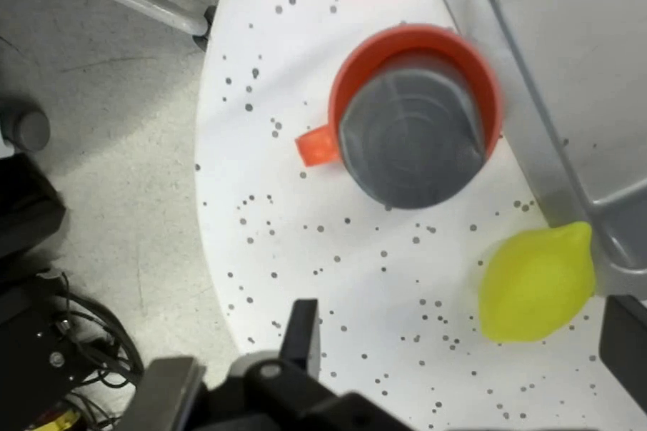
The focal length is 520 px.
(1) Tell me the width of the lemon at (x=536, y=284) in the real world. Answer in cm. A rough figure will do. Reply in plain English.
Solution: Just about 4 centimetres.
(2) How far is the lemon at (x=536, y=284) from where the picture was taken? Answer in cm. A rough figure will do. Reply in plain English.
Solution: I'd estimate 20 centimetres.
